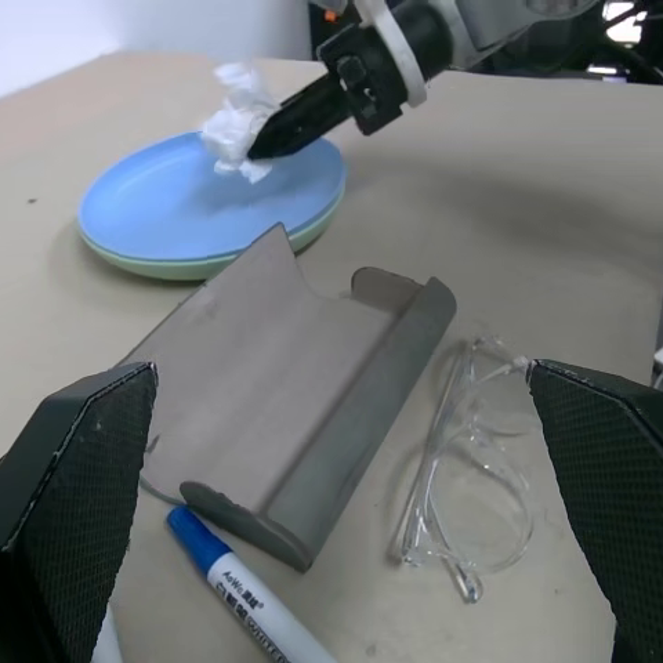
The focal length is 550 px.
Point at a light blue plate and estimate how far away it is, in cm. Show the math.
Location: (162, 217)
Edge pixels: (82, 205), (336, 205)
Apparent size = 336 - 82 = 254 px
Real size ≈ 18.6 cm
Depth = focal length * real size / apparent size = 550 * 18.6 / 254 = 40.3 cm
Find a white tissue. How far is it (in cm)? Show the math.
Location: (229, 131)
Edge pixels: (234, 172), (246, 64)
Apparent size = sqrt((246 - 234)^2 + (172 - 64)^2) = 109 px
Real size ≈ 6.7 cm
Depth = focal length * real size / apparent size = 550 * 6.7 / 109 = 33.8 cm
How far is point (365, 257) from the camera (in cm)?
35.4
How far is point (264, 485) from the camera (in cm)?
22.7
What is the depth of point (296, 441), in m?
0.245
